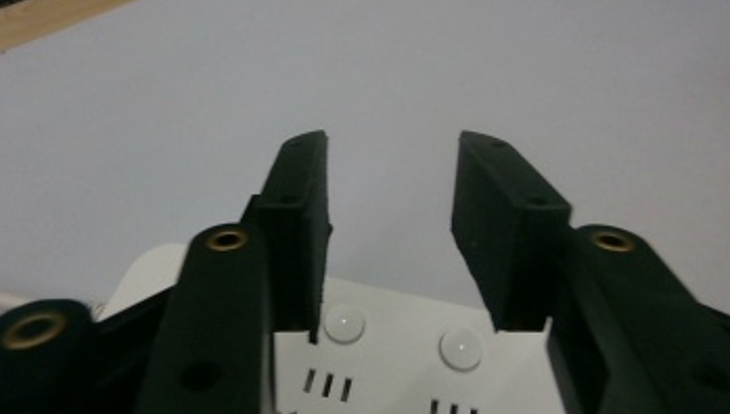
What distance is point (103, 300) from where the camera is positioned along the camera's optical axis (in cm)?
20.8

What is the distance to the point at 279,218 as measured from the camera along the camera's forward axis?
0.264 feet

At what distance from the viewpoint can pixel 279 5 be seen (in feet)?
1.157

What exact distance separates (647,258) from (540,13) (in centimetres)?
32.2

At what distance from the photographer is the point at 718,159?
0.253 m

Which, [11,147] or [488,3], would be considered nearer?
[11,147]

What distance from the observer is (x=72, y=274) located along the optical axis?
215mm

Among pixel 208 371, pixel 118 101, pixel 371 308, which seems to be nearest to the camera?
pixel 208 371

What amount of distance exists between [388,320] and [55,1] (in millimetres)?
413

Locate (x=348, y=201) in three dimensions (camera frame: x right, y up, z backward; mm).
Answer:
(-9, 3, -239)

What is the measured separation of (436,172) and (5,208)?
233 mm

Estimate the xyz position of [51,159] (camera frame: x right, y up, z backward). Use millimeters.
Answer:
(-182, 27, -258)

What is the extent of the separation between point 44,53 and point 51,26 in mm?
51

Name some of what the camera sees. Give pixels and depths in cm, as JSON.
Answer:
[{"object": "strip", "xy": [392, 369], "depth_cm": 16.0}]

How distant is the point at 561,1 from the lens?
0.352 meters

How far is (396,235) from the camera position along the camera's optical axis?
8.94 inches

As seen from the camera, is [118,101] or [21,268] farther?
[118,101]

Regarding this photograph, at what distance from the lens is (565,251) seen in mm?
80
